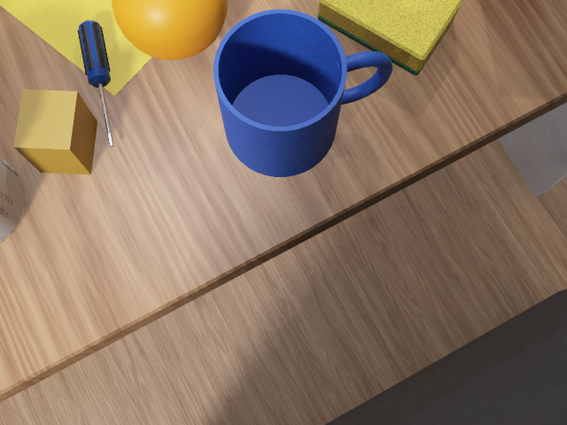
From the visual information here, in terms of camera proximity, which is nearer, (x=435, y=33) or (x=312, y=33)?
(x=312, y=33)

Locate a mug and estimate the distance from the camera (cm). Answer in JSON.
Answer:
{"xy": [286, 89], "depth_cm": 51.5}

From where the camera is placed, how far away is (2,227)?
470 mm

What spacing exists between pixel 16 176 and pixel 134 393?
2.094 ft

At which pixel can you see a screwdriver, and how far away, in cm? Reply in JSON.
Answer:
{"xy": [96, 63], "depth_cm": 50.6}

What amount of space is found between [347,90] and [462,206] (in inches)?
26.93

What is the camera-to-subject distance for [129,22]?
1.545ft

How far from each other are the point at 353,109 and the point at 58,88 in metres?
0.221

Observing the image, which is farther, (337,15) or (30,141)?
(337,15)

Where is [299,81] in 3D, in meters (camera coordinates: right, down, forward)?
(0.012, -0.097, 0.517)

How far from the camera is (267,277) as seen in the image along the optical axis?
3.597ft

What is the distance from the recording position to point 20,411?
1044 mm

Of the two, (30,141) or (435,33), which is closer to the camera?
(30,141)

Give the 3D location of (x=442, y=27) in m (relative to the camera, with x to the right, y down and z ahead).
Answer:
(0.115, -0.134, 0.503)

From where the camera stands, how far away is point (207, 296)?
3.572ft

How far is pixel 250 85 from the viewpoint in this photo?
1.694 ft

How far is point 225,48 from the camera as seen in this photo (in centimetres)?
43.5

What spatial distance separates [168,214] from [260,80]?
12.1 centimetres

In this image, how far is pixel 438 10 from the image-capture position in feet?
1.660
